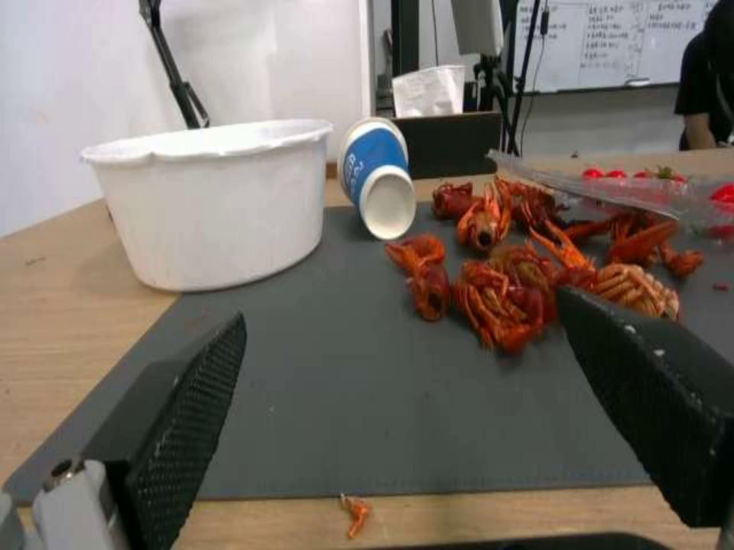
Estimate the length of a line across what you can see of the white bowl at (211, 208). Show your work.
Actual span ≈ 18.1 cm
Opposite edges: (114, 220), (323, 195)
Span in pixels = √((323 − 114)² + (220 − 195)²) = 210 px
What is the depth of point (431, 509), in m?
0.147
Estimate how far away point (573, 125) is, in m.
2.605
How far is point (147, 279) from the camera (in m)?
0.329
